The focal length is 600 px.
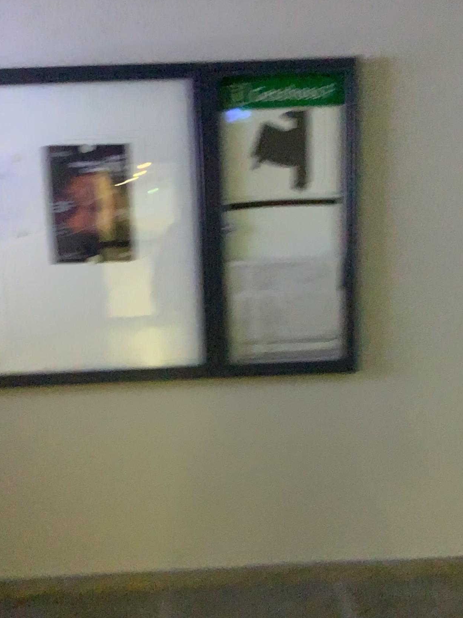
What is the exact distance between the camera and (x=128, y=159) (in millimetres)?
2144

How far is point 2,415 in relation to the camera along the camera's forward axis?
2.32 meters

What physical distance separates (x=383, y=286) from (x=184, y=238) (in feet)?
2.52

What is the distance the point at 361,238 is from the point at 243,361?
0.64 m

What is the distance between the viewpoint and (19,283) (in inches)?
87.4

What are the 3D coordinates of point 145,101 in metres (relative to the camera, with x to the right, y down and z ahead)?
(-0.31, -0.74, 2.12)

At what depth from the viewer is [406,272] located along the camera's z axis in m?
2.23

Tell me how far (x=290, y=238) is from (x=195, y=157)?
455mm

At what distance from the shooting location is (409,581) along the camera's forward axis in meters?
2.35

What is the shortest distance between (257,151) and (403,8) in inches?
27.6

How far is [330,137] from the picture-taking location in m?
2.13

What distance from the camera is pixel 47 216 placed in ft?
7.15

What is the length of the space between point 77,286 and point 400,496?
1.51 meters

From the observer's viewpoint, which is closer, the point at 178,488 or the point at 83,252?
the point at 83,252

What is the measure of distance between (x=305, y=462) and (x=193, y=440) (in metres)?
0.45

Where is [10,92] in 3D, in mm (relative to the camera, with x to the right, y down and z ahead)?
(-779, -763, 2099)

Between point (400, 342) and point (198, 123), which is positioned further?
point (400, 342)

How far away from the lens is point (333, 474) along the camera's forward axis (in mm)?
2365

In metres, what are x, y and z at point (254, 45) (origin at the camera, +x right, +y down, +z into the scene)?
(0.08, -0.93, 2.08)

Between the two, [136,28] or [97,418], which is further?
[97,418]

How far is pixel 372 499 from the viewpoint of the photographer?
2.38m
